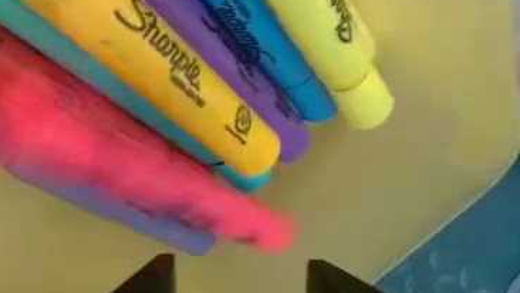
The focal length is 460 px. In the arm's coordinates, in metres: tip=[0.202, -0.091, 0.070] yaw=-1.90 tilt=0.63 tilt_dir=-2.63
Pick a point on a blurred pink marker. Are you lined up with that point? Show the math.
Blurred pink marker: at (131, 164)
Going straight down, the gripper lands at: (173, 178)
Offset right in the image ≈ -0.011 m
Offset up in the image ≈ 0.008 m
Image right, in the arm's axes = (cos(yaw), sin(yaw)) = (cos(-1.90), sin(-1.90)) = (-0.323, -0.946)
Image up, in the arm's axes = (-sin(yaw), cos(yaw)) = (0.946, -0.323)
Move = offset right × image right + offset up × image up = -0.011 × (-0.323, -0.946) + 0.008 × (0.946, -0.323) = (0.011, 0.008) m
Target = tip + move = (0.202, -0.091) + (0.011, 0.008) = (0.213, -0.083) m
Length of the move = √(0.011² + 0.008²) = 0.014 m
Lined up (within 0.02 m)? 0.014 < 0.02, so yes
